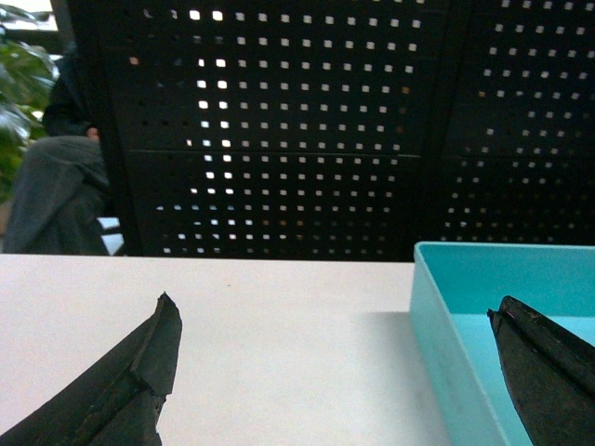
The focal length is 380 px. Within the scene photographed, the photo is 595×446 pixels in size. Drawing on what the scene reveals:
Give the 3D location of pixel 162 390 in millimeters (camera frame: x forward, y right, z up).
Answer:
(87, -33, -37)

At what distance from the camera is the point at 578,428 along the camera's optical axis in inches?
2.88

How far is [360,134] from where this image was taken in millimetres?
732

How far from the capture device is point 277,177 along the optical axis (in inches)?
30.25

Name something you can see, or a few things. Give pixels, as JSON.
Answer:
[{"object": "plant", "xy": [19, 83]}, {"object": "blue box", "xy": [521, 274]}]

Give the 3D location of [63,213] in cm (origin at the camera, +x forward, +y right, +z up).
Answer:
(107.1, -69.4, 5.3)

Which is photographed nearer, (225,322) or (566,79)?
(225,322)

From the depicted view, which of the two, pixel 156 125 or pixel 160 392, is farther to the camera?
pixel 156 125

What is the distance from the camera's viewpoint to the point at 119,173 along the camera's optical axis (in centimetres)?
74.9

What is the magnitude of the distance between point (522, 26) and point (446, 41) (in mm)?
133

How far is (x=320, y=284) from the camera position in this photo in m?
0.51

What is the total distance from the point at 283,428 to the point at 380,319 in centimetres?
17.9

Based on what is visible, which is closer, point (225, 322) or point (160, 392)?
point (160, 392)

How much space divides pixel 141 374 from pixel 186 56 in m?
0.68

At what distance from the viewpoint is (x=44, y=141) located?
1.03 metres

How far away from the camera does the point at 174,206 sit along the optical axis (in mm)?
789

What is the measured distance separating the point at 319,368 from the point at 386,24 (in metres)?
0.56

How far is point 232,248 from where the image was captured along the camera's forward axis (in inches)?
33.31
